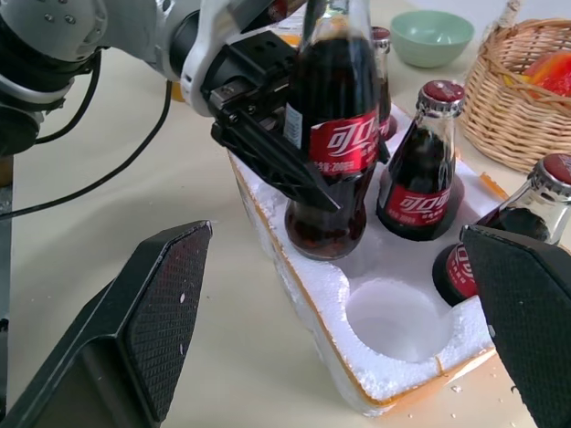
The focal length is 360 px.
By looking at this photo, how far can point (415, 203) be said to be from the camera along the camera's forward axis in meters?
0.267

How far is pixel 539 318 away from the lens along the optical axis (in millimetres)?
70

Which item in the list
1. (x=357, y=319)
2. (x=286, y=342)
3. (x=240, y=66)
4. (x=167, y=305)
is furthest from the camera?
(x=286, y=342)

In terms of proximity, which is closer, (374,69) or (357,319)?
(374,69)

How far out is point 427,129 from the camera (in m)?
0.237

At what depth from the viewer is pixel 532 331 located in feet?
0.236

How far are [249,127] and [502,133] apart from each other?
0.362 metres

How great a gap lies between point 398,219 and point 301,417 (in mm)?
165

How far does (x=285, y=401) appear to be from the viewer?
0.269 meters

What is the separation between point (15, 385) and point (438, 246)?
0.352m

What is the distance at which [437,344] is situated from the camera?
209mm

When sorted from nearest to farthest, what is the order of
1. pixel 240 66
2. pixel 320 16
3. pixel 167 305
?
1. pixel 167 305
2. pixel 320 16
3. pixel 240 66

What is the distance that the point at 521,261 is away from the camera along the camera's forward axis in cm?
7.6

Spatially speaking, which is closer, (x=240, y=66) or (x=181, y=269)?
(x=181, y=269)

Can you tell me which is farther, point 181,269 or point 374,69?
point 374,69

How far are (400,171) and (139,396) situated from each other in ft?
0.779

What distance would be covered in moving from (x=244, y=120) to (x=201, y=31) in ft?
0.165

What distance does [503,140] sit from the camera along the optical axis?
42.3 cm

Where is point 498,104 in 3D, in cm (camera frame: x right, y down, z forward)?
(24.4, -12.6, 41.2)

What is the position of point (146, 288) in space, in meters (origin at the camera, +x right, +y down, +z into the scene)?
(-0.025, 0.013, 0.064)

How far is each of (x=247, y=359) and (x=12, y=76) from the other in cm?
25.4

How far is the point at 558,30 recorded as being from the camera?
0.475m

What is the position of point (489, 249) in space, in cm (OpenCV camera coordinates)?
(5.0, 0.9, 8.9)
